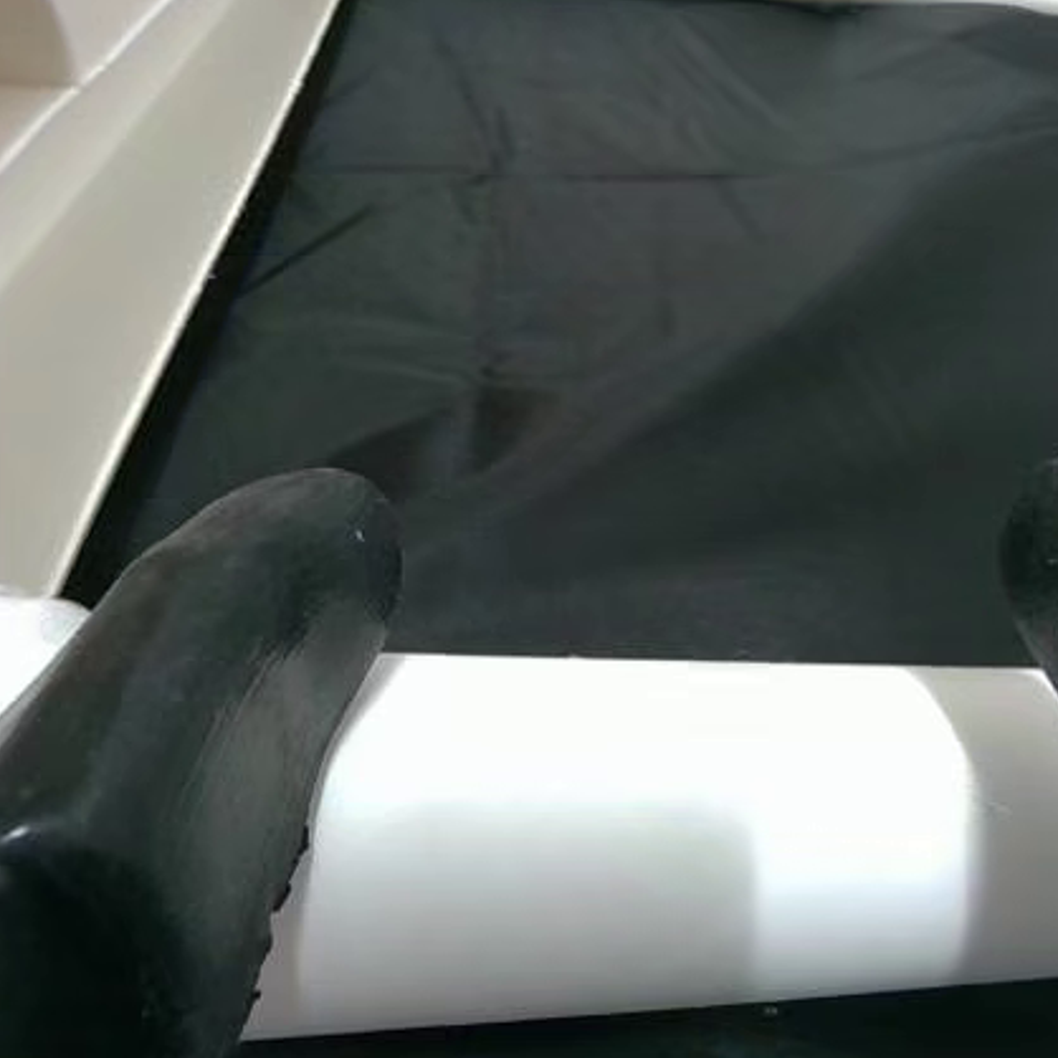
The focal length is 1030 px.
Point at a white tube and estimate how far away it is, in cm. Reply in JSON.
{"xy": [553, 836], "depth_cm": 9.3}
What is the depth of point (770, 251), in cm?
27.1
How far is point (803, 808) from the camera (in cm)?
9.8
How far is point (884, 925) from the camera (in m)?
0.10
